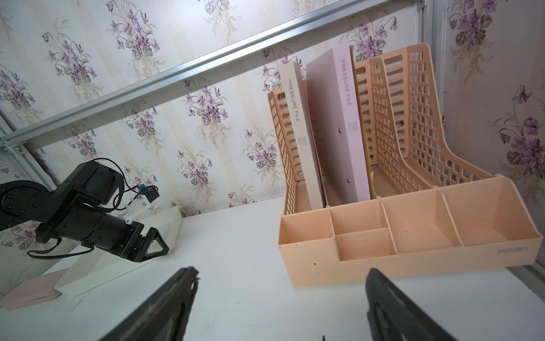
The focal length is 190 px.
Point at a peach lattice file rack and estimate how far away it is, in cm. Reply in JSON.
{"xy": [447, 219], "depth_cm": 26.8}
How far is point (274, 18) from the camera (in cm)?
44.3
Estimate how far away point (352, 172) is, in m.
0.30
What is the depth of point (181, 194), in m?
0.66
